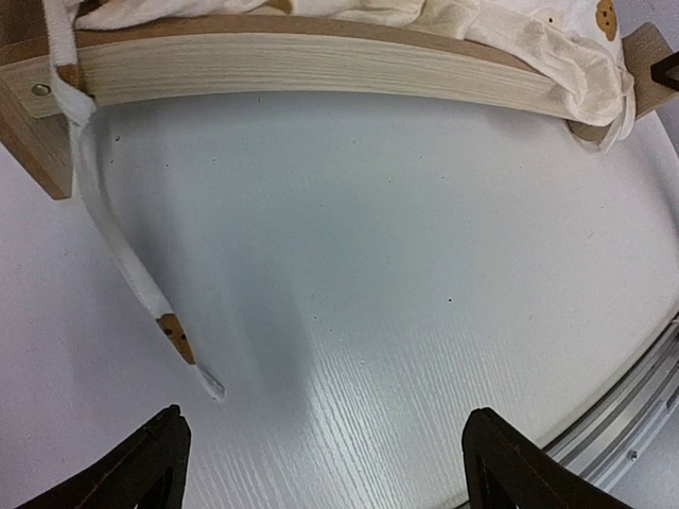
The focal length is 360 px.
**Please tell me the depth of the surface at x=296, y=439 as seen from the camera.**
20.0 centimetres.

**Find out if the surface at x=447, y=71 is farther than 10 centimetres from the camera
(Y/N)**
Y.

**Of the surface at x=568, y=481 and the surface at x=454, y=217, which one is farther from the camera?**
The surface at x=454, y=217.

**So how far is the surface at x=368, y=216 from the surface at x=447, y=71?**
11.0 centimetres.

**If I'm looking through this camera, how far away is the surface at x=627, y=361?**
26.8 centimetres.

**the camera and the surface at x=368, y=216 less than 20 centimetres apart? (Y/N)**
N.

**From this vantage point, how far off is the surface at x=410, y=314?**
23.5 centimetres.

